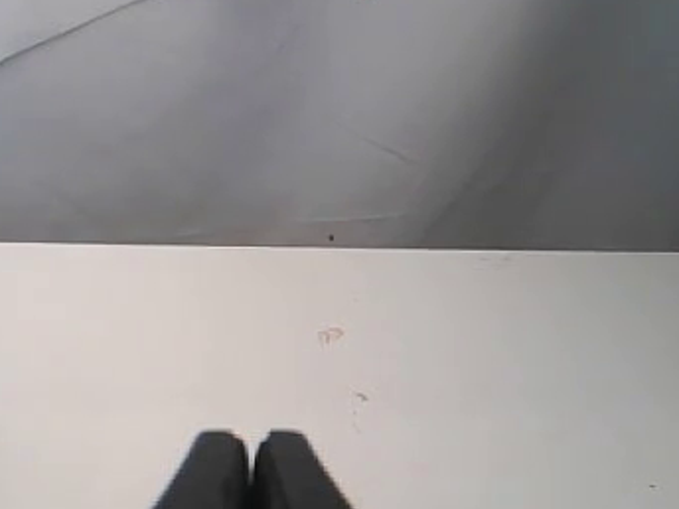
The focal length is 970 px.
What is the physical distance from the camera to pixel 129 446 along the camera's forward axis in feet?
1.552

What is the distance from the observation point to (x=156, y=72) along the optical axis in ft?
3.072

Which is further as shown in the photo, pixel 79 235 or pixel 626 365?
pixel 79 235

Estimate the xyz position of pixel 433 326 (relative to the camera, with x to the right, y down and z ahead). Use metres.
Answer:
(0.057, 0.045, 0.608)

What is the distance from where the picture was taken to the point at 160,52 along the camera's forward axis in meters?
0.928

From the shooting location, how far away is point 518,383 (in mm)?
553

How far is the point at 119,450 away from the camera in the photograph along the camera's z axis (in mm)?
471

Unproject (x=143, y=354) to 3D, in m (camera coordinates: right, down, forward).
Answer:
(-0.114, 0.058, 0.557)

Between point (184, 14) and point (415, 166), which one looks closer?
point (184, 14)

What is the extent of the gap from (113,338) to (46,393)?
0.069 metres

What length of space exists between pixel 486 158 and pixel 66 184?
43.0cm

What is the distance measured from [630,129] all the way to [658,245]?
0.137 m

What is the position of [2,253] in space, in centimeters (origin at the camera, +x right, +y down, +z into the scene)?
(-23.9, -0.1, 67.3)

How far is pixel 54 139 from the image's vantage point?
3.126 feet

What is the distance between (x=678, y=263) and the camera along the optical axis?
717mm

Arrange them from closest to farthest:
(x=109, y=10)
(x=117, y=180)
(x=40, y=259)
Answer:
1. (x=40, y=259)
2. (x=109, y=10)
3. (x=117, y=180)

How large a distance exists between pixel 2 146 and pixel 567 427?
65.8 centimetres

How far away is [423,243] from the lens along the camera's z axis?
1.052m

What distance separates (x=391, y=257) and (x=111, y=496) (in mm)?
318

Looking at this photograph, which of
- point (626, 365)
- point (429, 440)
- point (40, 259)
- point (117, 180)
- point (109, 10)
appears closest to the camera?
point (429, 440)

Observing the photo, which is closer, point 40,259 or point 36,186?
point 40,259

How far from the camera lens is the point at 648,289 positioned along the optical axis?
26.63 inches

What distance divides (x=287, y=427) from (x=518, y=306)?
207 mm
